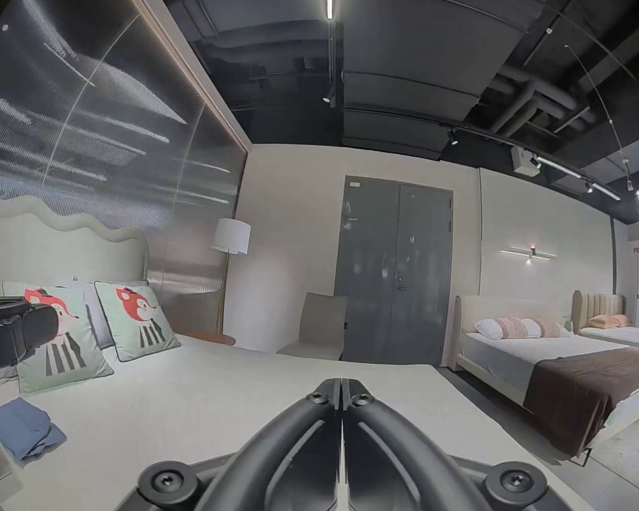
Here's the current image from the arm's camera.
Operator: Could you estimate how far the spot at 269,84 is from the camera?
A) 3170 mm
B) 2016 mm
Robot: A
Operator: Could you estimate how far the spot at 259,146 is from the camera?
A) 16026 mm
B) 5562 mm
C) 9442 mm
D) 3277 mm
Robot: D
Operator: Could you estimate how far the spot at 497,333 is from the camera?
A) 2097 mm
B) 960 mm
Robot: A
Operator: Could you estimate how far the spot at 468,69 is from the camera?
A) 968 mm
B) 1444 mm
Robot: B
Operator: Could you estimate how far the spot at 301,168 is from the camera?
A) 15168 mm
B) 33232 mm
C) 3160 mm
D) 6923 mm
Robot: C
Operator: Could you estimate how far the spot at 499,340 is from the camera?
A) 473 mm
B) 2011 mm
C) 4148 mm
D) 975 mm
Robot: B
